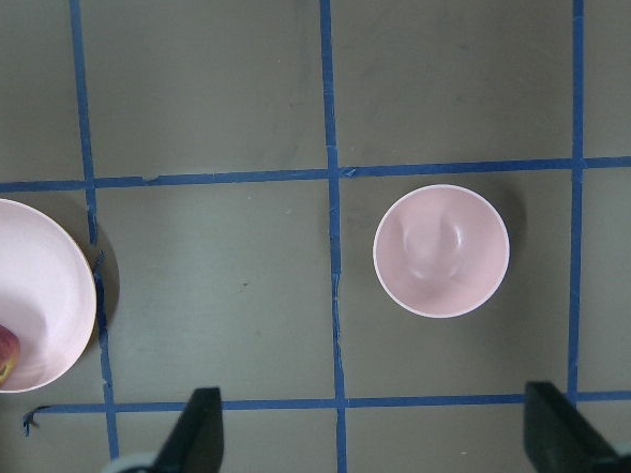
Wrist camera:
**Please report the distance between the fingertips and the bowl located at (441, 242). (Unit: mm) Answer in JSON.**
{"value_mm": 341}

